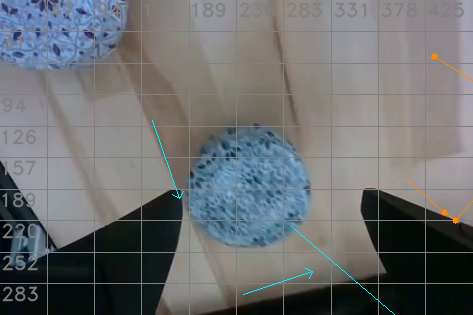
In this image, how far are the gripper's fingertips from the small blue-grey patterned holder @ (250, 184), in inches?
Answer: The Euclidean distance from the gripper fingertips to the small blue-grey patterned holder @ (250, 184) is 1.2 inches.
